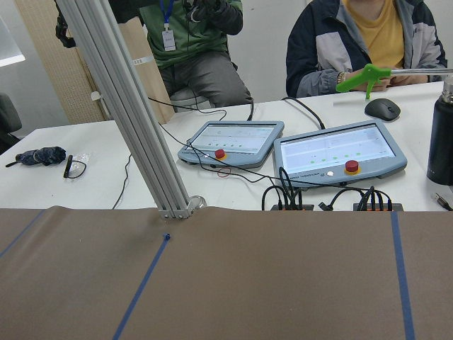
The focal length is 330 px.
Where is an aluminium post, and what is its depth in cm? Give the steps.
Pixel: (131, 120)
Edges: (111, 114), (146, 96)
Size in the image = sqrt((146 - 111)**2 + (114 - 96)**2) = 39 px
Actual size ~ 6.8 cm
Depth = focal length * actual size / size in the image = 330 * 6.8 / 39 = 57.5 cm
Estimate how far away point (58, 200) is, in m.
1.055
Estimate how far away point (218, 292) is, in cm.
50.6
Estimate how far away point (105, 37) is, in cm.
46.3
